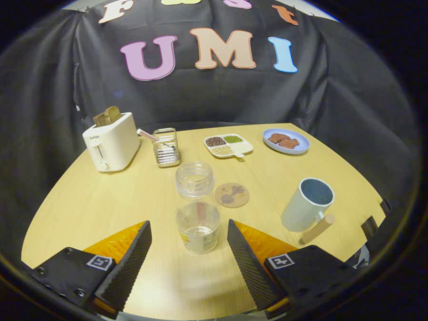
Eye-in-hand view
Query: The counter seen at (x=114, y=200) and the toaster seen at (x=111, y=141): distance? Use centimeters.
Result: About 18.3 cm
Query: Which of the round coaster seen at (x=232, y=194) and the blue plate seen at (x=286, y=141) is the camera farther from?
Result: The blue plate
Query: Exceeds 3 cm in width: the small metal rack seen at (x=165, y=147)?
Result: Yes
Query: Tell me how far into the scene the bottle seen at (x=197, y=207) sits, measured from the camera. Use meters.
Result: About 0.157 m
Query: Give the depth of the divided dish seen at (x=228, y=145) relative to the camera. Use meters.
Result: About 0.516 m
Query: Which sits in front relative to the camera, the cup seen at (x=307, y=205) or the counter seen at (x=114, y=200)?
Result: The cup
